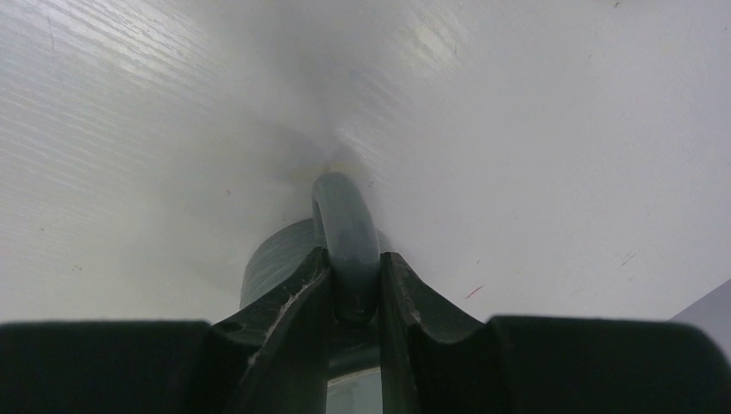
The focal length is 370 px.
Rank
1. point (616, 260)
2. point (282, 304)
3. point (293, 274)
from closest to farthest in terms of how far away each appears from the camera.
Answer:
point (282, 304) < point (293, 274) < point (616, 260)

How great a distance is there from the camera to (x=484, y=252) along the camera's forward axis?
257mm

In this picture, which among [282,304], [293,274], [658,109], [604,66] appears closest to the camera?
[282,304]

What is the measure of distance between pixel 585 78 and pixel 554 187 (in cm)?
7.1

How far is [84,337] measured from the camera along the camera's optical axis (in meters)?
0.032

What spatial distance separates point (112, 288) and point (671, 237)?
41.5cm

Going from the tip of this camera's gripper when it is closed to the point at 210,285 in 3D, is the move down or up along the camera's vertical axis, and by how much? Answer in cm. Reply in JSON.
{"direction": "down", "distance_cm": 2.7}

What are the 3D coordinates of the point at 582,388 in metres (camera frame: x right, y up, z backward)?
(0.018, -0.015, -0.030)

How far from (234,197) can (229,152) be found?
0.081 ft

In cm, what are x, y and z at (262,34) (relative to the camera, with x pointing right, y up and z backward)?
(-3.7, 6.2, -13.6)

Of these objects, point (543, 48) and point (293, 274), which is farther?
point (543, 48)

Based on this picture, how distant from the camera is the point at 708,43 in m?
0.195

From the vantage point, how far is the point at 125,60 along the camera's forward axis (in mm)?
129

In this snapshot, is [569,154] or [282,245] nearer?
[282,245]

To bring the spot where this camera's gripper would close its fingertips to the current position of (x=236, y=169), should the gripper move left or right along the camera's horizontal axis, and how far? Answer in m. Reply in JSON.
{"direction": "left", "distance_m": 0.054}

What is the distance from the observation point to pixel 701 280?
15.61 inches

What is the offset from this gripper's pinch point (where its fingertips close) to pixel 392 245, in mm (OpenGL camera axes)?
(21, -6, -77)

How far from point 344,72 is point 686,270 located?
16.29 inches

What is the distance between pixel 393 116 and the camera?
171mm

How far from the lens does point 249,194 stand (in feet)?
0.578

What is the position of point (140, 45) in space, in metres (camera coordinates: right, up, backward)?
(-0.077, 0.055, -0.127)

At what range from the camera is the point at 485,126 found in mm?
189

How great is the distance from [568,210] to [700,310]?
0.331 metres

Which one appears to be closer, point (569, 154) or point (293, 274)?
point (293, 274)

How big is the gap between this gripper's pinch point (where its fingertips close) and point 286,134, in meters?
0.059

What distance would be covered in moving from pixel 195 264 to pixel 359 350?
105mm

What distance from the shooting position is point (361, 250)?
0.403ft
